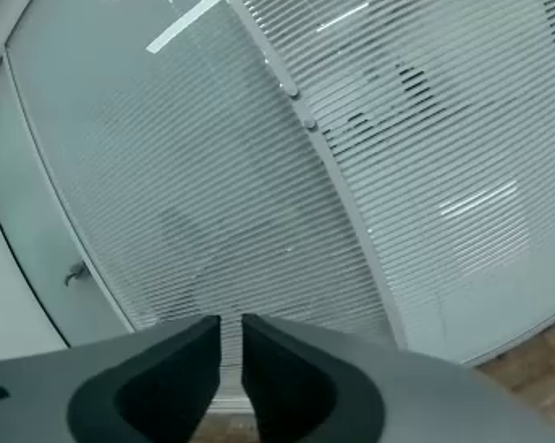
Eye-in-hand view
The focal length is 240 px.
* **farther of the surface at <139, 154> and the surface at <308, 113>:** surface at <139, 154>
* **z offset the surface at <34, 350> from the surface at <243, 296> (meters):** 0.264
* **the surface at <254, 201> range from camera (meters):** 0.846
* **camera depth of the surface at <246, 214> (meters):** 0.865
